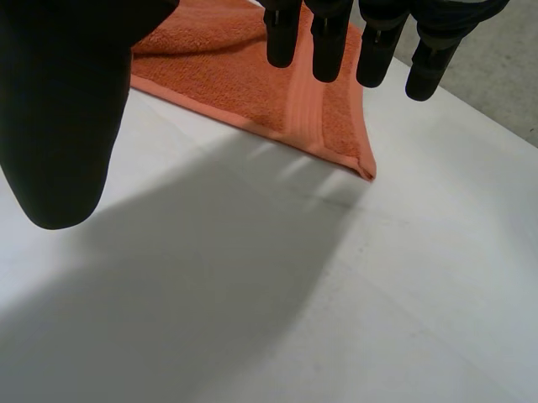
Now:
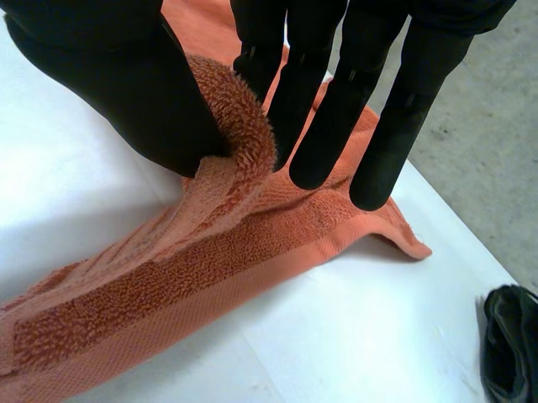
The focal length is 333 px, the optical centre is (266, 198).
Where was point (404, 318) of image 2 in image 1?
[495, 233]
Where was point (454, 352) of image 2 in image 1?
out of view
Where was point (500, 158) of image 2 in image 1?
[526, 45]
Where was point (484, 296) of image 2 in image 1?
out of view
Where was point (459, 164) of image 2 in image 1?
[481, 66]
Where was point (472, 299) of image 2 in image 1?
out of view
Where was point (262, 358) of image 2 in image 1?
[403, 308]
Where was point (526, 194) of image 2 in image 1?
out of view
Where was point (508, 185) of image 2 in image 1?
out of view
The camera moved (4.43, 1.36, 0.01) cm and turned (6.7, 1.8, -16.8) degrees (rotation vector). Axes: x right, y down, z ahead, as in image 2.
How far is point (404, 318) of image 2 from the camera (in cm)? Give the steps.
Match in image 1: (495, 233)
Lens distortion: small
Corrected for the turn = (495, 233) rotated by (-6.7, -1.8, 16.8) degrees = (461, 336)
Shift in x = 461 − 404 = 57 px
Pixels from centre = 461 − 266 = 195 px
Depth = (focal length × move right − pixels from centre × move ahead) / shift = (333 × 4.43 − 195 × 0.01) / 57 = (1475.19 − 1.95) / 57 = 1473.24 / 57 = 25.8 cm
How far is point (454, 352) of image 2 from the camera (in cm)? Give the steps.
Match in image 1: out of view, so can't triangulate
Estimated depth ≈ 26.4 cm
